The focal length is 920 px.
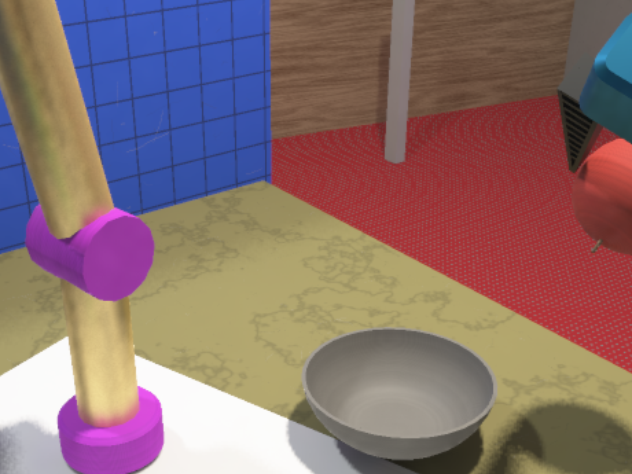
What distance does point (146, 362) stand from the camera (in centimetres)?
77.2

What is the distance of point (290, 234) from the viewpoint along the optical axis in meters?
1.007

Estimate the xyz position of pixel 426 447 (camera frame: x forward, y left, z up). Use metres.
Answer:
(0.619, -0.075, -0.143)

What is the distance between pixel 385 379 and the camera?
73.3cm

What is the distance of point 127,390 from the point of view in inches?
24.84

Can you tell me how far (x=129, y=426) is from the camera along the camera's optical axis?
635 millimetres

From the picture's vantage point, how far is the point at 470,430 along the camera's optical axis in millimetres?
631

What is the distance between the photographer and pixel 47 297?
873 mm

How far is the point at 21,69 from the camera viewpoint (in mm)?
505

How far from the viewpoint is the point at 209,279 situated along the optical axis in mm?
910
